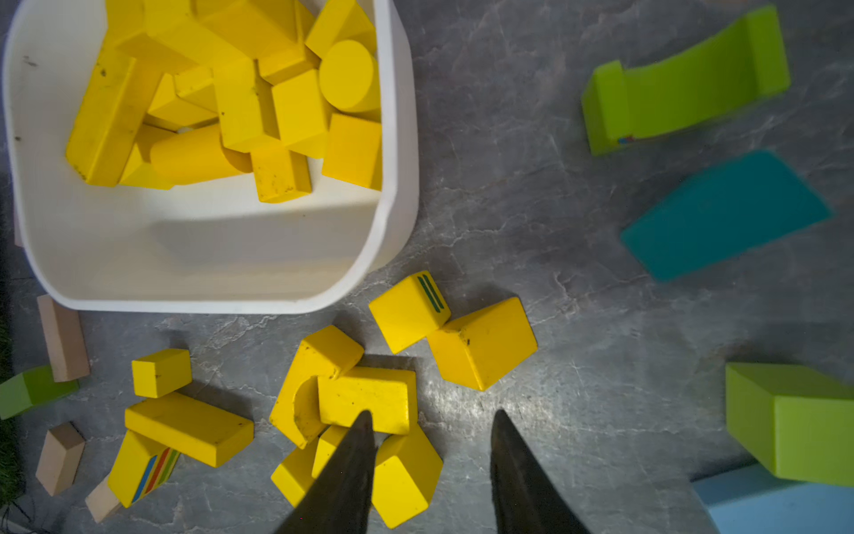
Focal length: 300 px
1. Tell me the horizontal and vertical moves to align the end effector with the bright yellow painted wooden block at 206,432.
A. 15.5 cm to the left, then 10.4 cm up B. 15.5 cm to the right, then 10.4 cm down C. 15.5 cm to the right, then 10.4 cm up D. 15.5 cm to the left, then 10.4 cm down
D
2. Looking down from my wrist, is the white plastic tub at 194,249 off to my left?
A. Yes B. No
A
3. Report the distance the bright yellow painted wooden block at 206,432 lies ahead of the fingertips along the gripper's heading.
A. 14.5 cm B. 10.2 cm C. 7.1 cm
C
4. From the camera, how far is the white plastic tub?
A. 14.5 cm B. 22.4 cm C. 34.6 cm D. 53.5 cm
B
